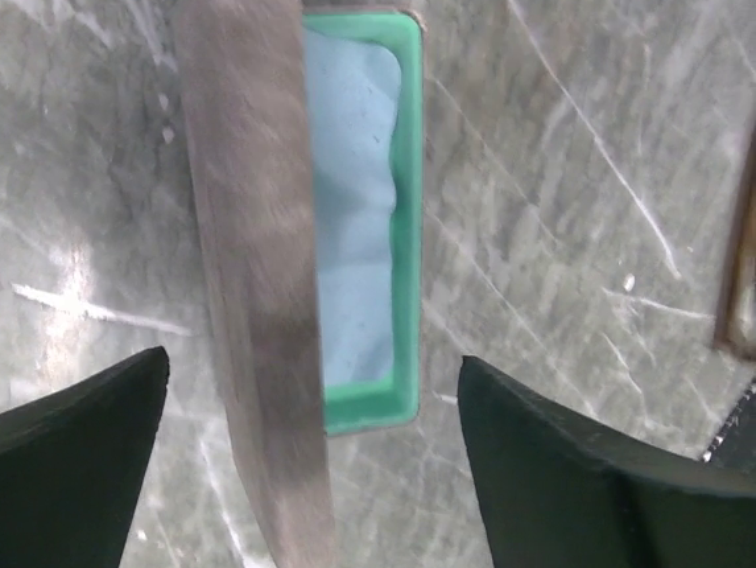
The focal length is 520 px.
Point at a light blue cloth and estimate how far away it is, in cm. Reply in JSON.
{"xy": [352, 81], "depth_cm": 18.7}
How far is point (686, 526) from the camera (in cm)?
5.3
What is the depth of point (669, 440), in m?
0.314
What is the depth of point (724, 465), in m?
0.338
